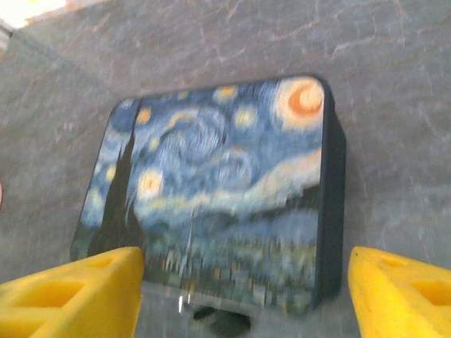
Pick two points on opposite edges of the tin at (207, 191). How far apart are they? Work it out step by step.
Physical span ≈ 15.2 cm
Edges: (204, 316), (211, 87)
Span in pixels = √((211 − 204)² + (316 − 87)²) = 229 px
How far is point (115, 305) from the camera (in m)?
0.08
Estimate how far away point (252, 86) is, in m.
0.19
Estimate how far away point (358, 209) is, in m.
0.21
